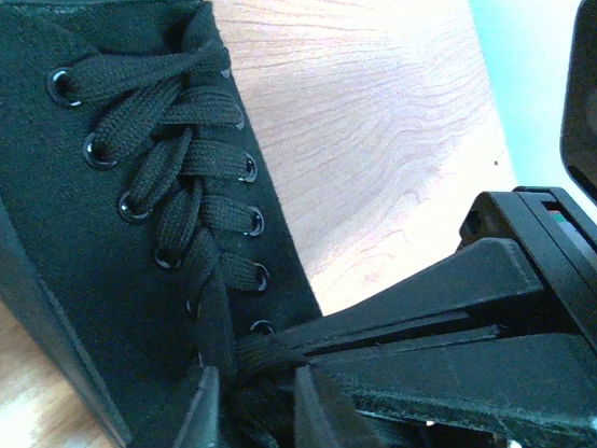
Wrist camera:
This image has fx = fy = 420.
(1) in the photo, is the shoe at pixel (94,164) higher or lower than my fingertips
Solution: The shoe at pixel (94,164) is higher in the photo.
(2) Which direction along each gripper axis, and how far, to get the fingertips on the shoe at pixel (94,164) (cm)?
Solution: Move the gripper 4.1 cm to the left, 4.5 cm up and 3.0 cm forward.
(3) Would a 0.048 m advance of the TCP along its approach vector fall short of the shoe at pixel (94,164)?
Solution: nope
